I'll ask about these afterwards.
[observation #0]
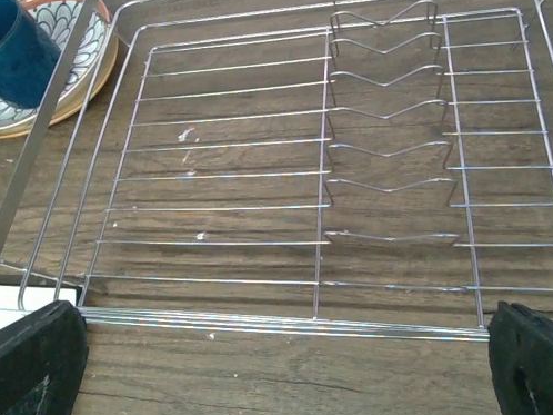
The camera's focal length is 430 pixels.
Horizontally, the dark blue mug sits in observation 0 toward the left.
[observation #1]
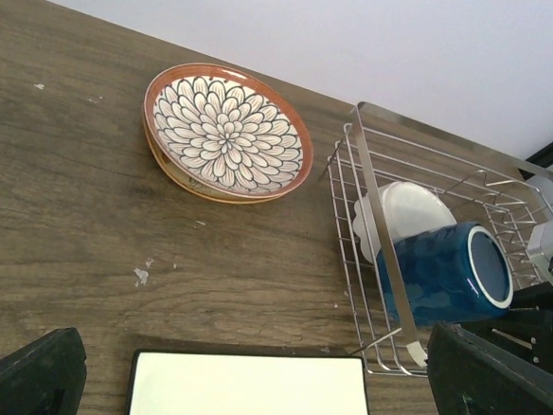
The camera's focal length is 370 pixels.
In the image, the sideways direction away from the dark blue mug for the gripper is left.
